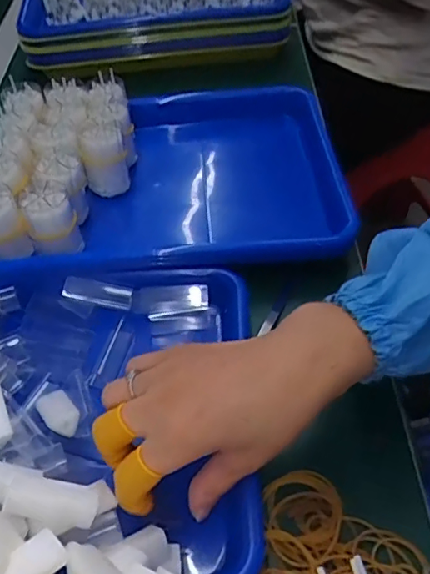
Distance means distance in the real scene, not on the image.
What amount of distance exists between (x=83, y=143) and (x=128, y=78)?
35.6 cm

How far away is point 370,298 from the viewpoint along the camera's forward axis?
309mm

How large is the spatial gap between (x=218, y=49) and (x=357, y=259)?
403mm

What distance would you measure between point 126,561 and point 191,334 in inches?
8.01

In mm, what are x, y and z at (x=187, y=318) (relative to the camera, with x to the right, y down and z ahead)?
(-22, 25, 439)

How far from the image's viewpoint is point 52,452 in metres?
0.325

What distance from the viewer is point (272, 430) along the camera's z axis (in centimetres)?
28.4

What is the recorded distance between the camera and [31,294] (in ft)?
1.465

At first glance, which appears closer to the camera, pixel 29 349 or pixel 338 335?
pixel 338 335

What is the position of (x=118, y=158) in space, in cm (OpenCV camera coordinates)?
(-9.0, -12.0, 51.8)

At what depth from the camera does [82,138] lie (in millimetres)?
501

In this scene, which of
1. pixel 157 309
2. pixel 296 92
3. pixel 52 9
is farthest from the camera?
pixel 52 9

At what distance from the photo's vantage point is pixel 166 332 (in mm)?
439

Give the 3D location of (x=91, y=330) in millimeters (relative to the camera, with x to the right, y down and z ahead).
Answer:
(-100, 35, 436)

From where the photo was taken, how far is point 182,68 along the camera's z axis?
0.784 m

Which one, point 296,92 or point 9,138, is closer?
point 9,138

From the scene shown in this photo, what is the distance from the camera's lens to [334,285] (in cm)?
48.6

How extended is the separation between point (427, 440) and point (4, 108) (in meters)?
0.571

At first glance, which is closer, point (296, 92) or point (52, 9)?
point (296, 92)

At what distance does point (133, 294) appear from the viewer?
444mm

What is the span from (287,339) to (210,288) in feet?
0.492

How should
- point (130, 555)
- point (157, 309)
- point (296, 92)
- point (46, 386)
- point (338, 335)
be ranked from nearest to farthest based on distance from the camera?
point (130, 555), point (338, 335), point (46, 386), point (157, 309), point (296, 92)

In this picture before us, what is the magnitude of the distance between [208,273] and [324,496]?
0.193 metres
